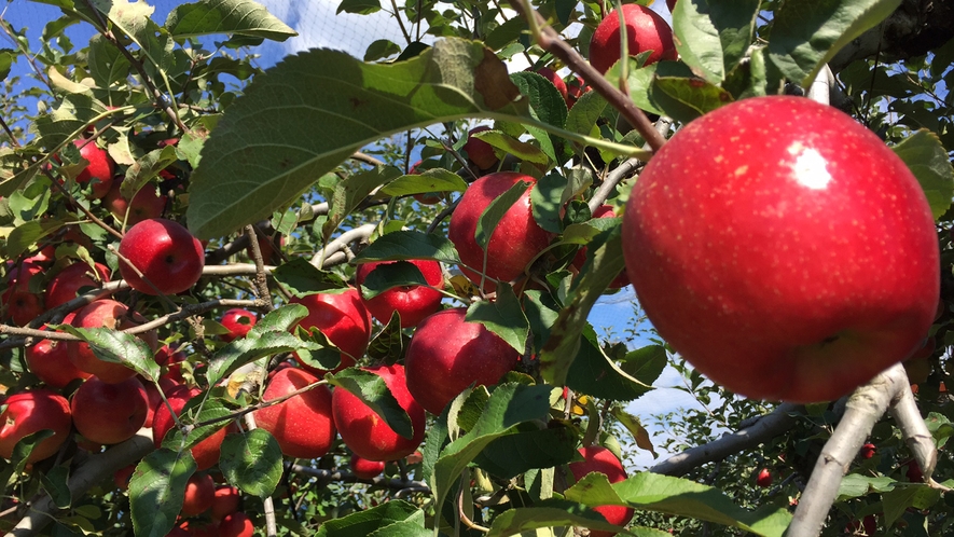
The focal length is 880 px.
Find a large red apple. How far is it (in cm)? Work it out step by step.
Location: (783, 250)
Edges: (647, 166), (923, 336)
Apparent size = √((923 - 647)² + (336 - 166)²) = 324 px
Physical size ≈ 8.0 cm
Depth = focal length × physical size / apparent size = 880 × 8.0 / 324 = 21.7 cm
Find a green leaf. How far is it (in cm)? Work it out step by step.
Location: (340, 123)
Edges: (194, 171), (505, 68)
Apparent size = √((505 - 194)² + (171 - 68)²) = 328 px
Physical size ≈ 9.1 cm
Depth = focal length × physical size / apparent size = 880 × 9.1 / 328 = 24.4 cm
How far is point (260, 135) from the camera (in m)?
0.24
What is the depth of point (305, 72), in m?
0.24
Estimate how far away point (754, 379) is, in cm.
22.4
